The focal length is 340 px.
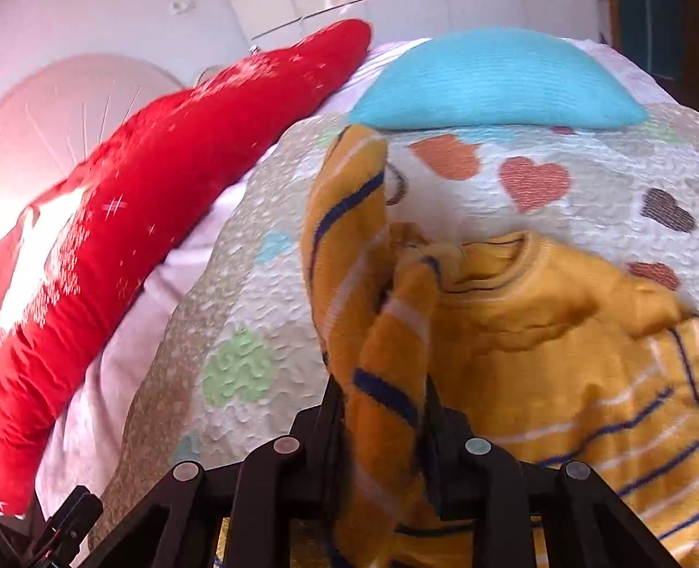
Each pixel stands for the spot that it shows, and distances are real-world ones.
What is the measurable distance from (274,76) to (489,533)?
30.85 inches

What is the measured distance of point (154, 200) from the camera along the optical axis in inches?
17.61

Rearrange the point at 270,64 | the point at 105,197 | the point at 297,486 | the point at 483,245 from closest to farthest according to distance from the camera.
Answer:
1. the point at 297,486
2. the point at 483,245
3. the point at 105,197
4. the point at 270,64

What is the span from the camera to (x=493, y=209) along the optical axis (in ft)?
1.079

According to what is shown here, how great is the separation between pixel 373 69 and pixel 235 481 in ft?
3.415

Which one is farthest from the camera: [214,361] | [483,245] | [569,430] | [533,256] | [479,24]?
[479,24]

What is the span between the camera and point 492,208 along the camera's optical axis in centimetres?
33.1

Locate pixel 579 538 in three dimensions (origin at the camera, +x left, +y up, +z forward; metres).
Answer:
(-0.043, -0.050, 0.038)

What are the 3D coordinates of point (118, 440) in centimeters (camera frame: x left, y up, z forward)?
(28.9, -18.7, 30.3)

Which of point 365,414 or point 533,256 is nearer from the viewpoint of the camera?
point 365,414

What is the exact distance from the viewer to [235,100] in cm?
55.3

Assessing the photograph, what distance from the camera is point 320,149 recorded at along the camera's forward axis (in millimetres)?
520

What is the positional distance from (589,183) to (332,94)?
71.6 centimetres

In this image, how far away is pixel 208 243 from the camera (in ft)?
1.593

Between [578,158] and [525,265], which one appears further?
[578,158]

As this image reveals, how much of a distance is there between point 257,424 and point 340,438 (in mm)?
211

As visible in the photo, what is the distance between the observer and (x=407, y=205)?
37.7 centimetres

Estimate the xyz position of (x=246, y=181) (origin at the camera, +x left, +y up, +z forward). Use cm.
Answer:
(18.5, 18.2, 55.5)

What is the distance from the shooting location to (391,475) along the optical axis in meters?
0.079

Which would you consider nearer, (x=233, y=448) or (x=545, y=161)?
(x=233, y=448)

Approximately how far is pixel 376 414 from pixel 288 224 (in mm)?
372

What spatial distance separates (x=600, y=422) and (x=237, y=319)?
34.9 cm

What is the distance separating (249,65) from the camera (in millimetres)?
669
